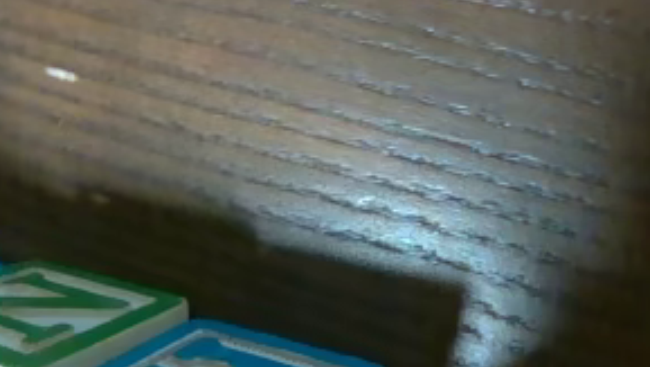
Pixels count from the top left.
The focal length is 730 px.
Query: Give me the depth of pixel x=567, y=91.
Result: I'd estimate 0.076 meters.
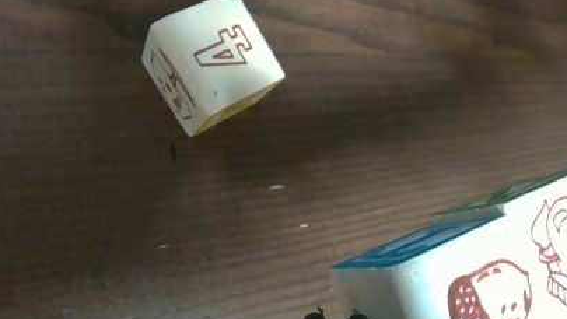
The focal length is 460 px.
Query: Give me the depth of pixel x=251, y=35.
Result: I'd estimate 0.143 meters.
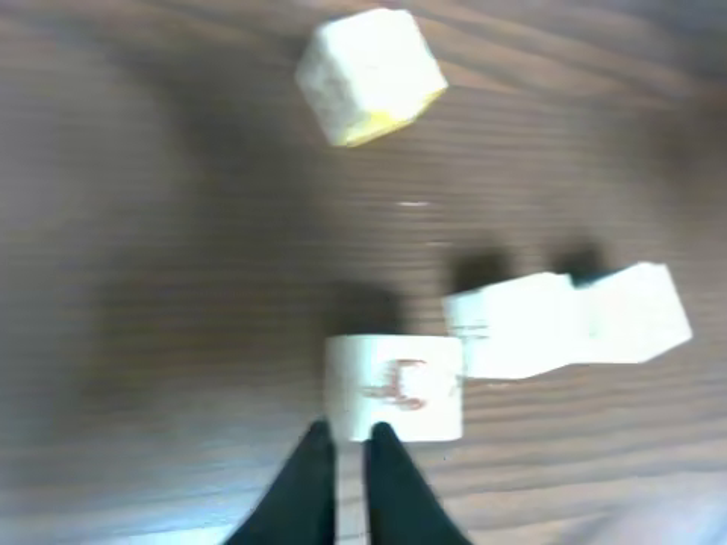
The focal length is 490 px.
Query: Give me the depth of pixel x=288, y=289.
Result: I'd estimate 0.168 meters.
